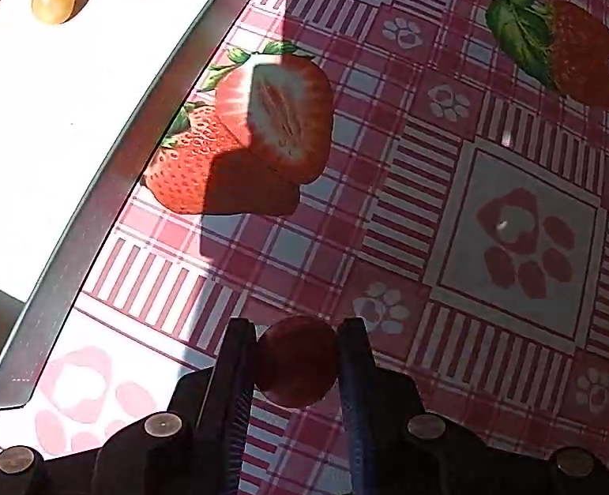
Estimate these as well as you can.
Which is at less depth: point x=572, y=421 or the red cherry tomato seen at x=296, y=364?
the red cherry tomato seen at x=296, y=364
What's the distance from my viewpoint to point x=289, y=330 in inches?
4.7 in
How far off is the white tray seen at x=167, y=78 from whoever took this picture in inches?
6.1 in
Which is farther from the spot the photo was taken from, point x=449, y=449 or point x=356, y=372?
point x=356, y=372
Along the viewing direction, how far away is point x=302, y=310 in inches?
6.6 in
